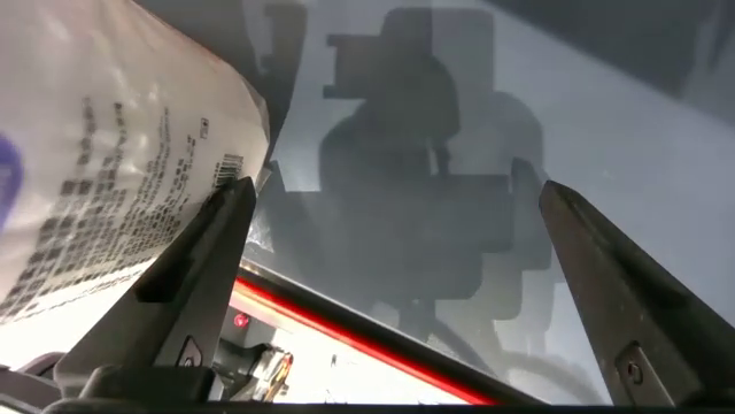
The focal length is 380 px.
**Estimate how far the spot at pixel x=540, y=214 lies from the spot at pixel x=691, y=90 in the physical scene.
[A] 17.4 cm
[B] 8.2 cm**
B

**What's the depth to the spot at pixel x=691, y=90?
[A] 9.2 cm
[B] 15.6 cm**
B

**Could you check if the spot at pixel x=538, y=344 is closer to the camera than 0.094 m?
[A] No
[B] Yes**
A

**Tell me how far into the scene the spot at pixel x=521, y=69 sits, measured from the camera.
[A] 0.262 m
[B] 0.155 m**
B

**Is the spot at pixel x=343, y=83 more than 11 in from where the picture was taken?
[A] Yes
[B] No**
B

